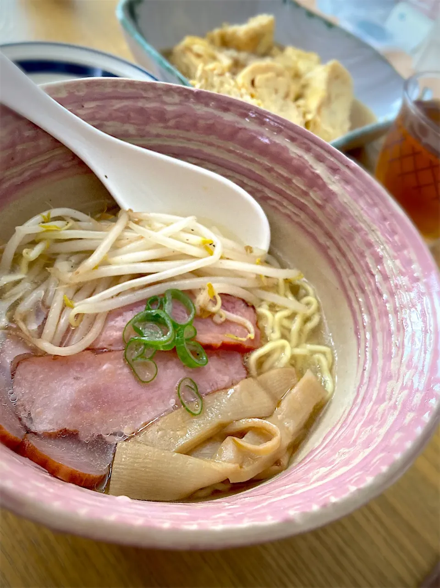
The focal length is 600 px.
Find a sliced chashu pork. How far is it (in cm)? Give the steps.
Pixel: (109, 391)
Edges: (17, 401), (244, 373)
Apparent size = sqrt((244 - 17)^2 + (401 - 373)^2) = 229 px
True size: about 7.9 cm
Depth = focal length * true size / apparent size = 600 * 7.9 / 229 = 20.7 cm
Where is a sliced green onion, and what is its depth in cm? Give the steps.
Pixel: (151, 328)
Edges: (126, 325), (174, 332)
Apparent size = sqrt((174 - 126)^2 + (332 - 325)^2) = 49 px
True size: about 1.8 cm
Depth = focal length * true size / apparent size = 600 * 1.8 / 49 = 22.0 cm
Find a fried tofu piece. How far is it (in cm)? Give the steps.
Pixel: (327, 100)
Edges: (326, 140), (329, 61)
Apparent size = sqrt((329 - 326)^2 + (140 - 61)^2) = 79 px
True size: about 4.2 cm
Depth = focal length * true size / apparent size = 600 * 4.2 / 79 = 31.9 cm
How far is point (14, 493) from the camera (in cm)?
14.6
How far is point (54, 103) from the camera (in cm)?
21.4
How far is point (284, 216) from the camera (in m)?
0.238
